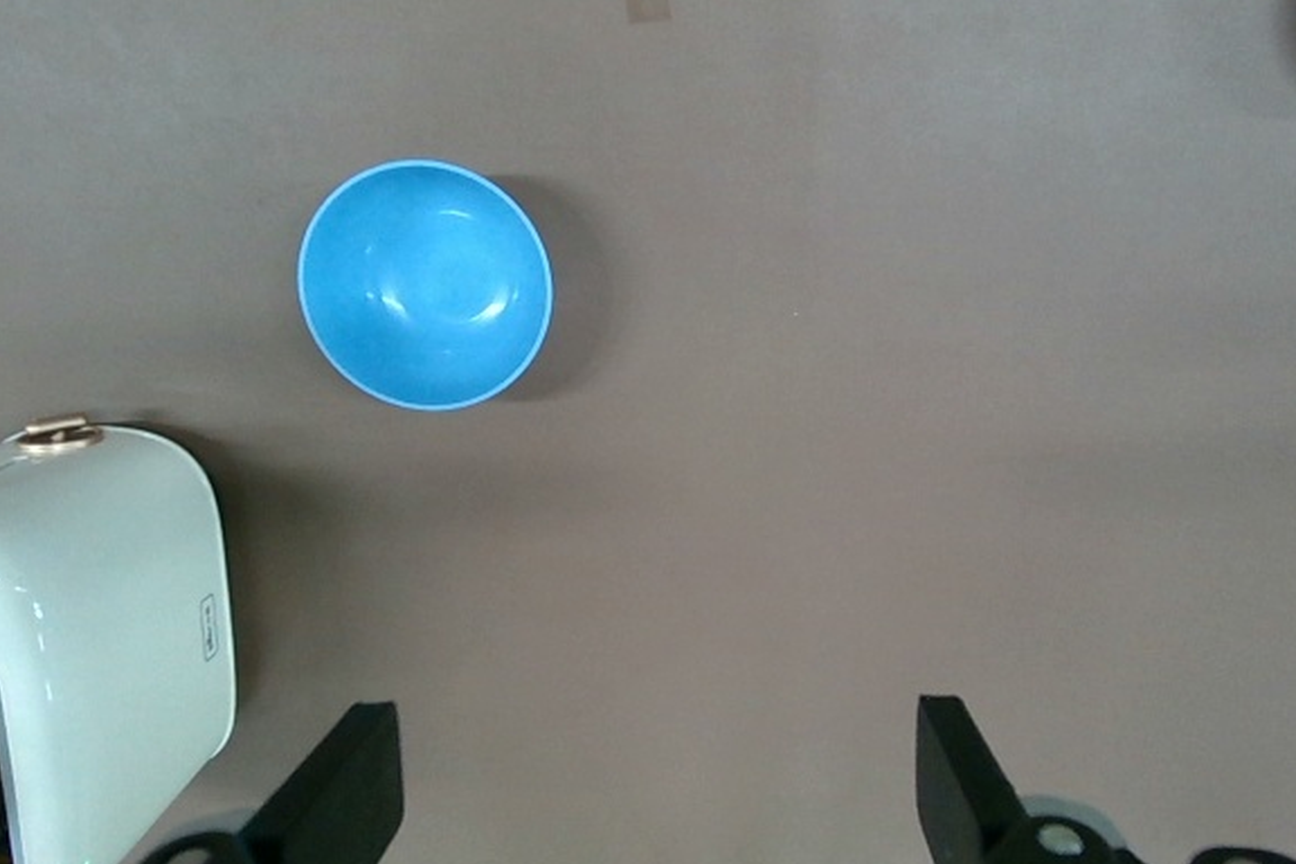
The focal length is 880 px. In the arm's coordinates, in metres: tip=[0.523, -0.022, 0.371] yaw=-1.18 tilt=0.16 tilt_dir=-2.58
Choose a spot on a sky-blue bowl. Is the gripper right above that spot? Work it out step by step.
Sky-blue bowl: pixel (424, 275)
Where the gripper would land: (682, 333)
Gap right in the picture ≈ -0.150 m
Gap up in the picture ≈ 0.041 m
Picture right, in the arm's axes = (cos(yaw), sin(yaw)) = (cos(-1.18), sin(-1.18)) = (0.381, -0.925)
Picture up, in the arm's axes = (-sin(yaw), cos(yaw)) = (0.925, 0.381)
Move = gap right · picture right + gap up · picture up = -0.150 · (0.381, -0.925) + 0.041 · (0.925, 0.381) = (-0.019, 0.154) m
Target = tip + move = (0.523, -0.022) + (-0.019, 0.154) = (0.504, 0.132) m
Length of the move = √((-0.019)² + 0.154²) = 0.155 m
Lined up (within 0.02 m)? 0.155 ≥ 0.02, so no
